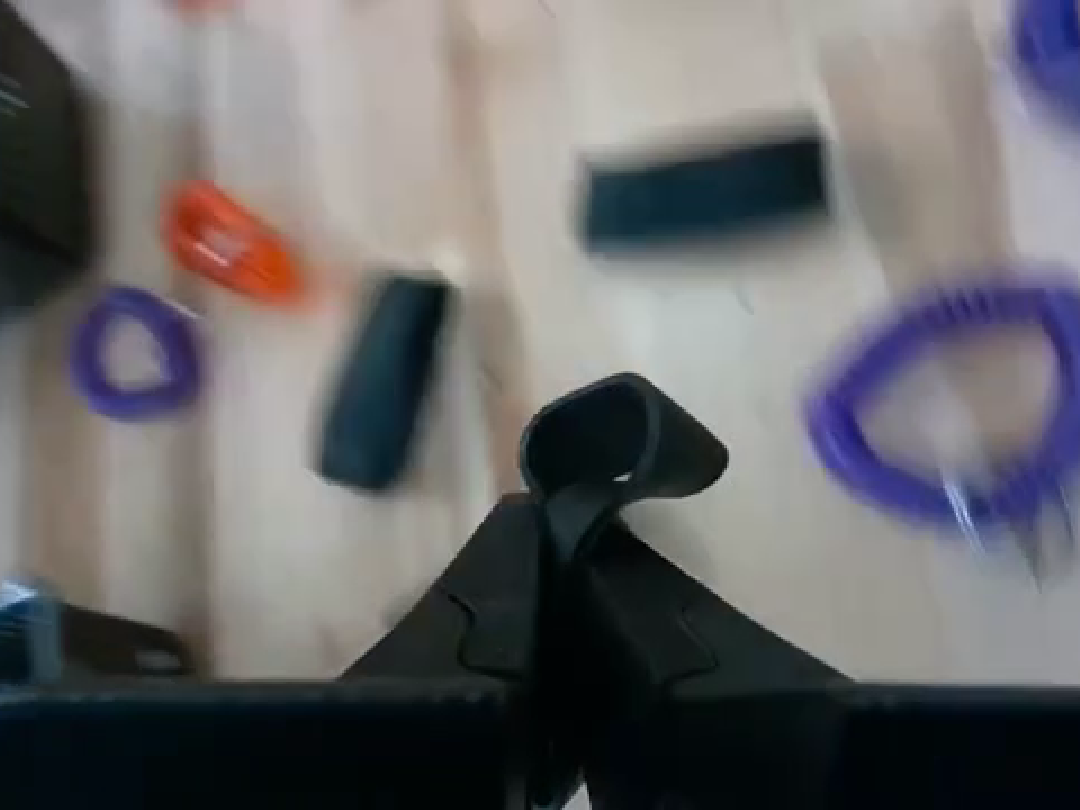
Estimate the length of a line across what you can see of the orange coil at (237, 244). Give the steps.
Real span ≈ 2.3 cm
Edge pixels: (212, 279), (257, 218)
Span in pixels = √((257 − 212)² + (279 − 218)²) = 76 px
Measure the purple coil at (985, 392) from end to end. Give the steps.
Real span ≈ 5.5 cm
Edge pixels: (883, 507), (1078, 289)
Span in pixels = √((1078 − 883)² + (507 − 289)²) = 292 px
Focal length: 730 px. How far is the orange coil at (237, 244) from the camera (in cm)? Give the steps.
Depth = focal length × real span / span in pixels = 730 × 2.3 / 76 = 22.1 cm
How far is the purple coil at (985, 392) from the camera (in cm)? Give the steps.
Depth = focal length × real span / span in pixels = 730 × 5.5 / 292 = 13.8 cm
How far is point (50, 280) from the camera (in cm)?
24.9
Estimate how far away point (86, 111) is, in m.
0.28
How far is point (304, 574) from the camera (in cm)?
19.6
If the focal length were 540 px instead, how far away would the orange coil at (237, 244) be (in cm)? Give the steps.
Depth = focal length × real span / span in pixels = 540 × 2.3 / 76 = 16.3 cm
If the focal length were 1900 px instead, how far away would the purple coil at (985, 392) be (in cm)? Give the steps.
Depth = focal length × real span / span in pixels = 1900 × 5.5 / 292 = 35.8 cm
